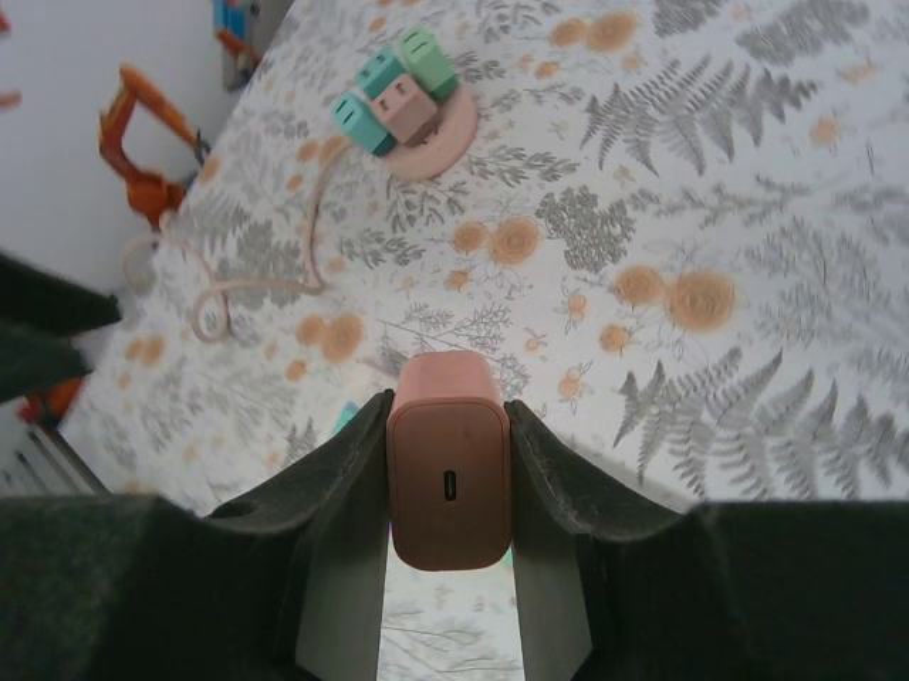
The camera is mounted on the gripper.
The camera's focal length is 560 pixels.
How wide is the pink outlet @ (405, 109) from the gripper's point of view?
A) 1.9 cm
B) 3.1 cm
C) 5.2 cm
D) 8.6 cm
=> C
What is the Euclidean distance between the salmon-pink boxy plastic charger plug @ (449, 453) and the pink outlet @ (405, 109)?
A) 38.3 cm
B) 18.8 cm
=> A
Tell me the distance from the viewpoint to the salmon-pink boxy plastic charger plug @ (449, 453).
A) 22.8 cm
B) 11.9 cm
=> B
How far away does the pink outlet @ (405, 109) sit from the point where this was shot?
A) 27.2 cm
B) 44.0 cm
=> B
